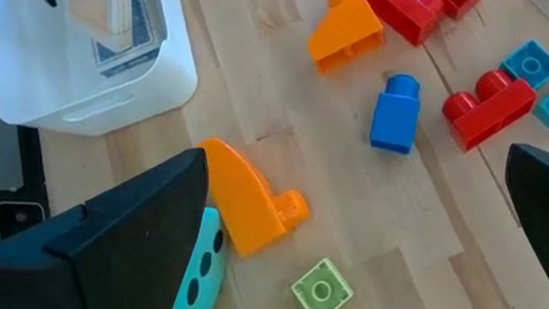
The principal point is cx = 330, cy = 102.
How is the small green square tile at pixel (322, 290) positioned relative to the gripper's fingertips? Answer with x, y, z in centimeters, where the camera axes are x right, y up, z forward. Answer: (-1.4, -11.8, 19.5)
